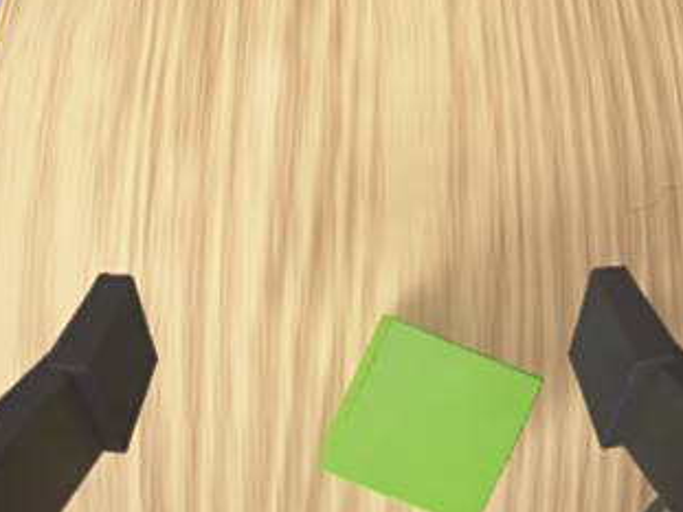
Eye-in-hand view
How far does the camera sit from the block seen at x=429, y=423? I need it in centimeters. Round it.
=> Approx. 12 centimeters
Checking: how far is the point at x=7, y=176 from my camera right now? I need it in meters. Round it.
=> Approx. 0.16 meters
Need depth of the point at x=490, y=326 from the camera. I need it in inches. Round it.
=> Approx. 6 inches
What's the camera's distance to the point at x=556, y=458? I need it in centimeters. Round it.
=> Approx. 15 centimeters
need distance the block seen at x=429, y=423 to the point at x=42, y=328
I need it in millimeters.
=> Approx. 111 millimeters
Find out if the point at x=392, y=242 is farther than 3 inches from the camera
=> Yes
